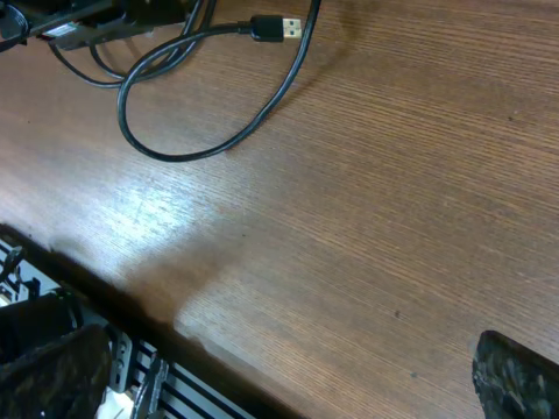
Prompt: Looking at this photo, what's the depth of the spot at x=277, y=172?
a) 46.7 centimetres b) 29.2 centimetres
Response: b

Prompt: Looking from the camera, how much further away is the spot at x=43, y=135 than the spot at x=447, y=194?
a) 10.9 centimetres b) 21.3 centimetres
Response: b

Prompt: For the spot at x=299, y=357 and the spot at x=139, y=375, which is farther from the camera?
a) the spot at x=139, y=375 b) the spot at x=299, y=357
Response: a

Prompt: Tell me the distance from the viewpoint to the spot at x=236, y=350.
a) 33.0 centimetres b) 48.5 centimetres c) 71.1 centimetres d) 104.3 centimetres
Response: a

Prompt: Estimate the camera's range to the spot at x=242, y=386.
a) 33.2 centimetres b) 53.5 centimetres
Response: a

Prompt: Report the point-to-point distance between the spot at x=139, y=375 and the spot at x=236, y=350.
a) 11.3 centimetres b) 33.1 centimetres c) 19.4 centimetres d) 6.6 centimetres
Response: a

